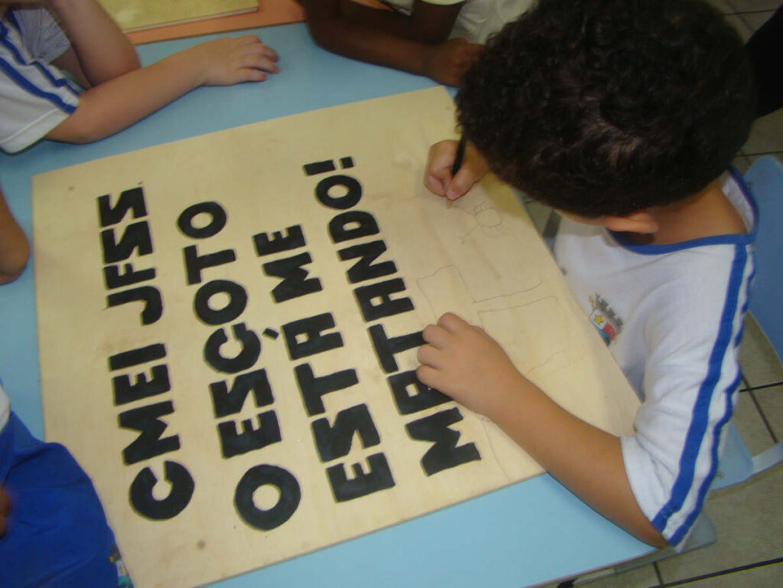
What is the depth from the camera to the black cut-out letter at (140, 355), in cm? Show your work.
Edges: (108, 364), (165, 349)
Real size across the line of sight ≈ 6.8 cm
Size in the image = sqrt((165 - 108)^2 + (364 - 349)^2) = 59 px
Focal length ≈ 550 px
Distance = focal length * real size / size in the image = 550 * 6.8 / 59 = 63.4 cm
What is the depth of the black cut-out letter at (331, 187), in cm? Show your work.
Edges: (314, 192), (362, 192)
Real size across the line of sight ≈ 6.5 cm
Size in the image = 362 - 314 = 48 px
Distance = focal length * real size / size in the image = 550 * 6.5 / 48 = 74.5 cm
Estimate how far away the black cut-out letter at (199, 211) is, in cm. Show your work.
Edges: (177, 220), (227, 220)
Real size across the line of sight ≈ 6.6 cm
Size in the image = 227 - 177 = 50 px
Distance = focal length * real size / size in the image = 550 * 6.6 / 50 = 72.6 cm
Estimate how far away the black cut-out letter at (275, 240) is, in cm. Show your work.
Edges: (254, 246), (303, 235)
Real size across the line of sight ≈ 6.6 cm
Size in the image = sqrt((303 - 254)^2 + (246 - 235)^2) = 50 px
Distance = focal length * real size / size in the image = 550 * 6.6 / 50 = 72.6 cm
